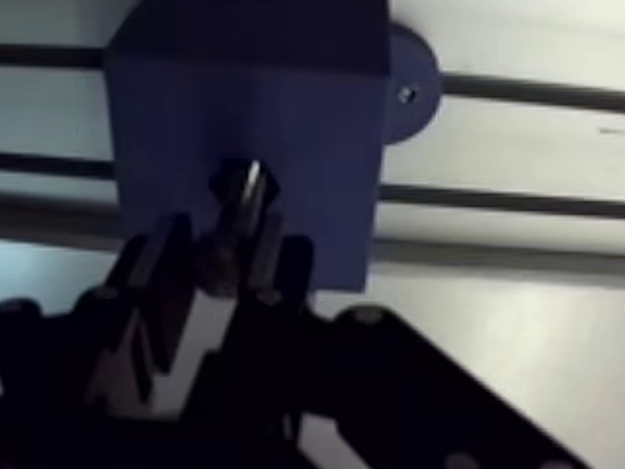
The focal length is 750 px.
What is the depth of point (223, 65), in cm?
18.6
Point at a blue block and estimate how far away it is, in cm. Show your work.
Location: (249, 49)
Edges: (111, 117), (384, 136)
Size in the image = sqrt((384 - 111)**2 + (136 - 117)**2) = 274 px
Real size ~ 7.3 cm
Depth = focal length * real size / size in the image = 750 * 7.3 / 274 = 20.0 cm
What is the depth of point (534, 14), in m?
0.248
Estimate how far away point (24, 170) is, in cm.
29.0
